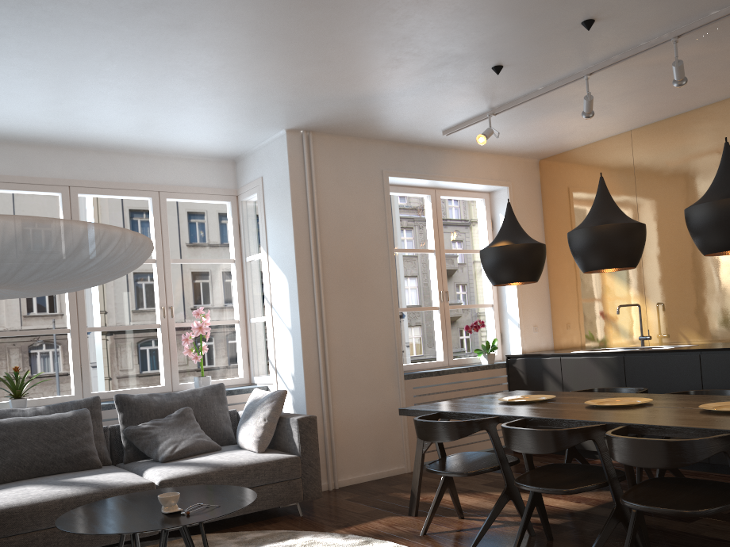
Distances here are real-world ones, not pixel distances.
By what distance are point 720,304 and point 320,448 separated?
3358 millimetres

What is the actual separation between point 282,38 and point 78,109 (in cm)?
169

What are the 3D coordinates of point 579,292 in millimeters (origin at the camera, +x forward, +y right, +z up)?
(6668, 2046, -179)

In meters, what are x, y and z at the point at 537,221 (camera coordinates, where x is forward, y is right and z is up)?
(6.99, 1.71, 0.51)

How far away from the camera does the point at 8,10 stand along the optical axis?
3.37 metres

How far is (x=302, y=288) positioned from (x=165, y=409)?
135 cm

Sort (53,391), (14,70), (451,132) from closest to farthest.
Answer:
(14,70) → (451,132) → (53,391)

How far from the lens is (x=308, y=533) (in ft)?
13.4

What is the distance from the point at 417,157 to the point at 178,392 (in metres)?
2.84

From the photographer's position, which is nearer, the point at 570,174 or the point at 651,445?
the point at 651,445

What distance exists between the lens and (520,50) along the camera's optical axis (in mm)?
4276

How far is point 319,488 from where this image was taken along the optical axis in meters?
4.63

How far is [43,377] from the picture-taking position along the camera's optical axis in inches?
2100

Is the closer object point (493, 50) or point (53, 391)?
point (493, 50)

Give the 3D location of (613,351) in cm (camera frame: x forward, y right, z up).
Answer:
(552, 198, -62)

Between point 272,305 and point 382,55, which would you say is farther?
point 272,305

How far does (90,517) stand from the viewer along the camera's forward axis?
2.94 meters

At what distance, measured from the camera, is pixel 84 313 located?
539cm

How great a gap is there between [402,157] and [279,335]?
6.13ft

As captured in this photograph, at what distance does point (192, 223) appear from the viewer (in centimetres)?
5519

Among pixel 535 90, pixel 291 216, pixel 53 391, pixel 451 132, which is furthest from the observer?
pixel 53 391

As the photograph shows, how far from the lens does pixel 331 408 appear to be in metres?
5.37

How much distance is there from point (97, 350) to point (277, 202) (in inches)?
941
